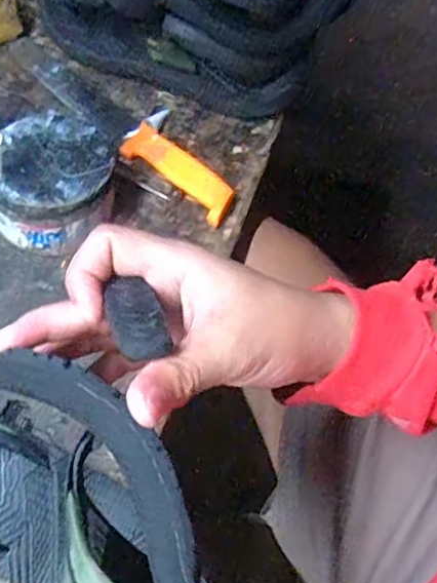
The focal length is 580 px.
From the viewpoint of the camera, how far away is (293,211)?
629 mm

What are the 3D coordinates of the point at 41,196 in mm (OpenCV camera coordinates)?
(-133, -69, 421)

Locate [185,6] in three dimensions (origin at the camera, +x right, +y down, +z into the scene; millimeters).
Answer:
(-34, -235, 513)

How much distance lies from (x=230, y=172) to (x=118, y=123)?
115 millimetres

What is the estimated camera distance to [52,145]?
17.82 inches

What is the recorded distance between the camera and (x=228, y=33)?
525 millimetres

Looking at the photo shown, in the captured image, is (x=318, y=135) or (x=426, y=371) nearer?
(x=426, y=371)

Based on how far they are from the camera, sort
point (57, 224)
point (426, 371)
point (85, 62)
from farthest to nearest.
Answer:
point (85, 62) > point (57, 224) > point (426, 371)

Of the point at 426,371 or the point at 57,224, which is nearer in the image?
the point at 426,371

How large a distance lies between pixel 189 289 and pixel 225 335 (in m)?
0.027

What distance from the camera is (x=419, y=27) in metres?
0.480

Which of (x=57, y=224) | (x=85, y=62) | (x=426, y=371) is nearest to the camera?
(x=426, y=371)

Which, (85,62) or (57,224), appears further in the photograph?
(85,62)

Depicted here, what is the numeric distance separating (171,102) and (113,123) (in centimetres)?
6.3

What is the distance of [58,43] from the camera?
1.886ft

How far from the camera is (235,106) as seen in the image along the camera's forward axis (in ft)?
1.864

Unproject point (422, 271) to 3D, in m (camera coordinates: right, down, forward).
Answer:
(0.107, -0.009, 0.340)

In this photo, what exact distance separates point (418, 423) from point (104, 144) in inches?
11.70

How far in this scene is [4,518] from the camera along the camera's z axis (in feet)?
1.066

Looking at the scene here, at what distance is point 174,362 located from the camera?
235mm

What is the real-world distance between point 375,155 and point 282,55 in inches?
4.89

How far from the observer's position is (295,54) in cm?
53.4

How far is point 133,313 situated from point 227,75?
0.367m
